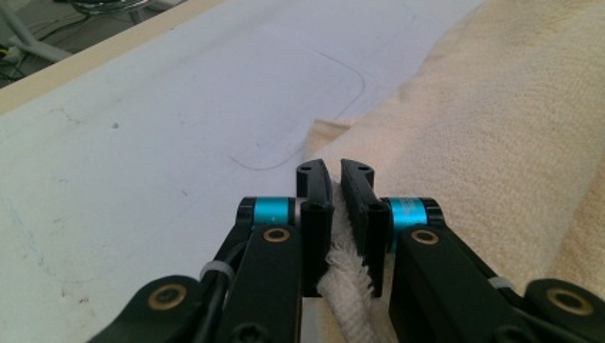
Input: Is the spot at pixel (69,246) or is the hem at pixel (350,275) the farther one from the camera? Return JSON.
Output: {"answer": "spot at pixel (69,246)"}
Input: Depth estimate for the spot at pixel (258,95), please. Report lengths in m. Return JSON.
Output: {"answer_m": 0.278}
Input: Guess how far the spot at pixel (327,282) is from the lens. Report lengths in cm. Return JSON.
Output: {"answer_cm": 8.3}
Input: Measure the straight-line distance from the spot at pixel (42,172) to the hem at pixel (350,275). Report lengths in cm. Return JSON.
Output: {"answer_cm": 26.3}
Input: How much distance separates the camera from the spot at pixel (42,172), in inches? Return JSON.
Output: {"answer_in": 9.3}
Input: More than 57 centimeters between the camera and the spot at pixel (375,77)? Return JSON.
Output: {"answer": false}
